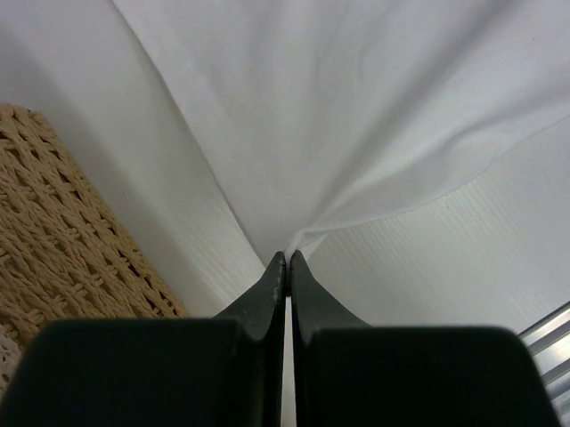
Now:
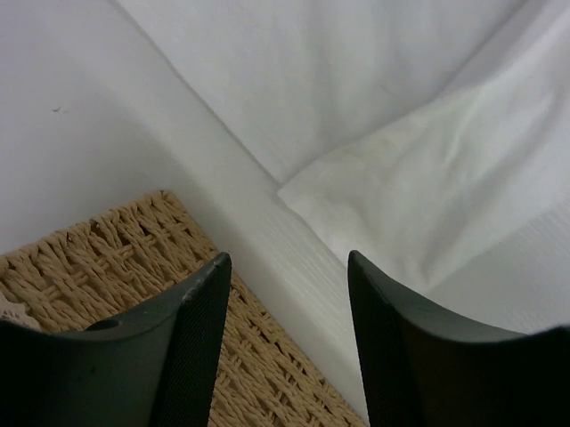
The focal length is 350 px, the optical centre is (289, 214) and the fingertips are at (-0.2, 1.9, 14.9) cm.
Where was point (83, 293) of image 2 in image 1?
out of view
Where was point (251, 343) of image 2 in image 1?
[117, 270]
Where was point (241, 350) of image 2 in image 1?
[105, 272]
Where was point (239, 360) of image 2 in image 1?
[100, 280]
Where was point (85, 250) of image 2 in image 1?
out of view
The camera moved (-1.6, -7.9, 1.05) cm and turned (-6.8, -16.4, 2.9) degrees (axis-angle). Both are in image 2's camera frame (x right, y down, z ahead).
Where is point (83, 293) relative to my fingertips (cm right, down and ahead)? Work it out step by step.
Same point in image 1: out of view, so can't triangulate
Depth by eye ≈ 17.8 cm
Right of the camera = (x − centre x) × depth ÷ focal length = (83 − 289) × 17.8 ÷ 350 = -10.5 cm
Down from the camera = (y − centre y) × depth ÷ focal length = (293 − 214) × 17.8 ÷ 350 = 4.0 cm
From the fingertips = (right, down, depth) − fingertips = (-10.5, 4.0, 17.8) − (-0.2, 1.9, 14.9) = (-10.3, 2.1, 2.9) cm
Would closing now pinch that exact spot? no
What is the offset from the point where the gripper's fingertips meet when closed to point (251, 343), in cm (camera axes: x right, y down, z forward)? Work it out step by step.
Same point in image 1: (117, 270)
Lens distortion: small
Without the rotation = (117, 270) rotated by (6.8, 16.4, -2.9) degrees = (232, 230)
Parallax in y = 230 − 343 = -113 px
Pixels from centre = 230 − 214 = 16 px
Depth = (focal length × move down − pixels from centre × move ahead) ÷ parallax = (350 × (-7.9) − 16 × 1.05) ÷ (-113) = (-2765 − 16.8) ÷ (-113) = -2781.8 ÷ (-113) = 24.6 cm
Right of the camera = (x − centre x) × depth ÷ focal length = (251 − 289) × 24.6 ÷ 350 = -2.7 cm
Down from the camera = (y − centre y) × depth ÷ focal length = (343 − 214) × 24.6 ÷ 350 = 9.1 cm
From the fingertips = (right, down, depth) − fingertips = (-2.7, 9.1, 24.6) − (-0.2, 1.9, 14.9) = (-2.5, 7.2, 9.7) cm
Would closing now pinch that exact spot? no
